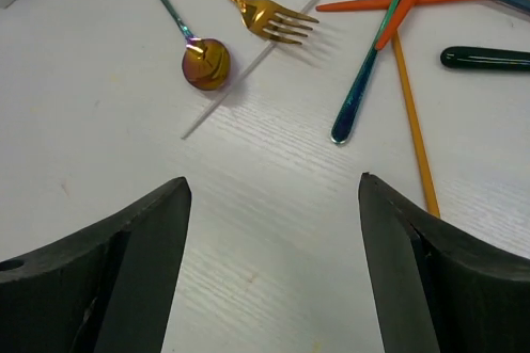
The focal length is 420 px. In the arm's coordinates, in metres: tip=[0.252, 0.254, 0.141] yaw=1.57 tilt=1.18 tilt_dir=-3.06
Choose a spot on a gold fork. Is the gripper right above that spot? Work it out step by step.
Gold fork: at (266, 17)
Where the gripper would land: (320, 217)
Gap right in the image: about -0.031 m
Gap up in the image: about 0.136 m
Image right, in the arm's axes = (cos(yaw), sin(yaw)) = (cos(1.57), sin(1.57)) = (0.001, 1.000)
Image up, in the arm's axes = (-sin(yaw), cos(yaw)) = (-1.000, 0.001)
Move = gap right * image right + gap up * image up = -0.031 * (0.001, 1.000) + 0.136 * (-1.000, 0.001) = (-0.136, -0.031) m
Goal = tip + move = (0.252, 0.254) + (-0.136, -0.031) = (0.116, 0.223) m
Distance to move = sqrt((-0.136)^2 + (-0.031)^2) = 0.139 m
Lined up (within 0.02 m)? 0.139 >= 0.02, so no
